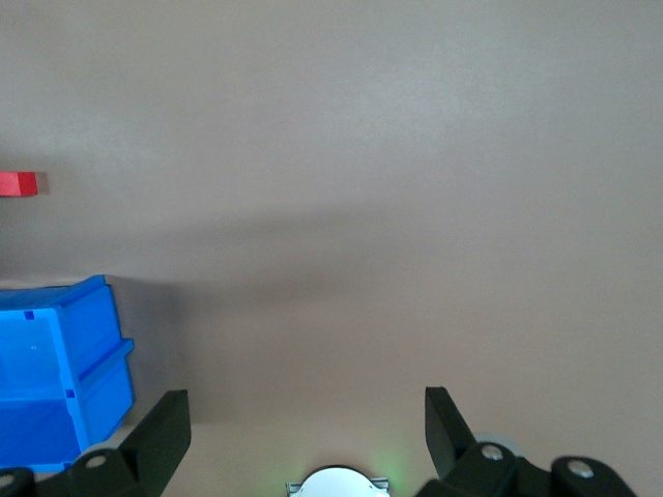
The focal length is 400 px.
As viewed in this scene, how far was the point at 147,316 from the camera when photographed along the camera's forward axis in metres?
0.668

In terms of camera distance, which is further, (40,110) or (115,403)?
(115,403)

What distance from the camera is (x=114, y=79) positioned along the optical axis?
0.578m

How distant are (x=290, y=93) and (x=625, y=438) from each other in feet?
2.580

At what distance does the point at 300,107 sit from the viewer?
1.884ft

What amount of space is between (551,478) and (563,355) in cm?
64.3

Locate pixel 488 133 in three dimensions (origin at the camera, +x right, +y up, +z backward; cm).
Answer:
(22.0, 16.7, -57.0)

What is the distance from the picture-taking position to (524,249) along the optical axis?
1.993 feet

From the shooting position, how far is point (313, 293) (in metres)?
0.643

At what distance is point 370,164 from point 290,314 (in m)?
0.270

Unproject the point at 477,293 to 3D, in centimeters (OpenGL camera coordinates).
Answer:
(22.5, -6.8, -62.9)

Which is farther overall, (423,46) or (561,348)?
(561,348)

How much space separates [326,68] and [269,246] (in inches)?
10.78

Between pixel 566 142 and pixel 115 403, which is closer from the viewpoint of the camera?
pixel 566 142

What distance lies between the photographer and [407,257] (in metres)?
0.620

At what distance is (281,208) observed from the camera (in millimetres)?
612

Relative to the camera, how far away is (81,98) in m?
0.587
